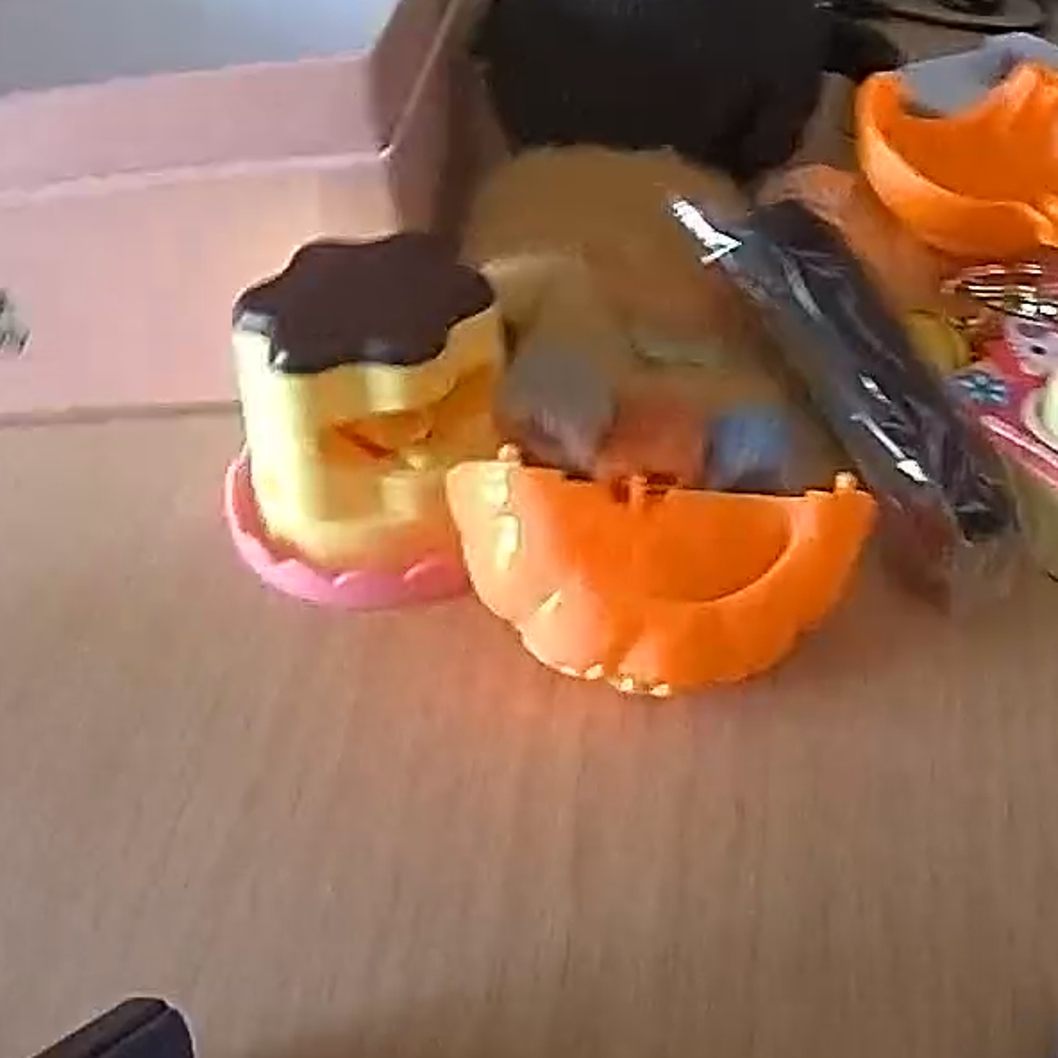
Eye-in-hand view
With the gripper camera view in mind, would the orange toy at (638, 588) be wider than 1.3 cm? Yep
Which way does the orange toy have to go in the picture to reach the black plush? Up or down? Up
